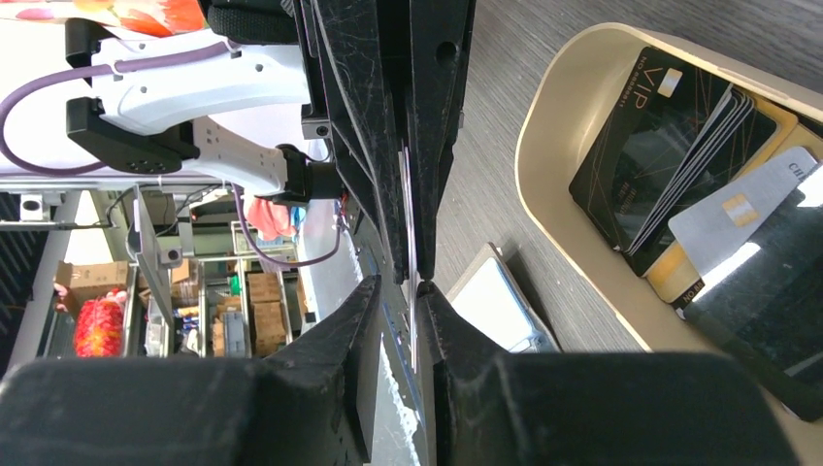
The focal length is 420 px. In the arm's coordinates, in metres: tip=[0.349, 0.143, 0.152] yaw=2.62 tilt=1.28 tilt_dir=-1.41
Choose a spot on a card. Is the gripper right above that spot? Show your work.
Card: pixel (712, 227)
Going straight down, the gripper lands at: (620, 271)
Error right in the image ≈ 0.037 m
Error up in the image ≈ 0.021 m
Image right, in the arm's axes = (cos(yaw), sin(yaw)) = (cos(2.62), sin(2.62)) = (-0.867, 0.498)
Image up, in the arm's axes = (-sin(yaw), cos(yaw)) = (-0.498, -0.867)
Move = error right × image right + error up × image up = 0.037 × (-0.867, 0.498) + 0.021 × (-0.498, -0.867) = (-0.043, 0.000) m
Goal = tip + move = (0.349, 0.143) + (-0.043, 0.000) = (0.306, 0.143) m
Distance to move = √((-0.043)² + 0.000²) = 0.043 m
Lined up (within 0.02 m)? 0.043 ≥ 0.02, so no
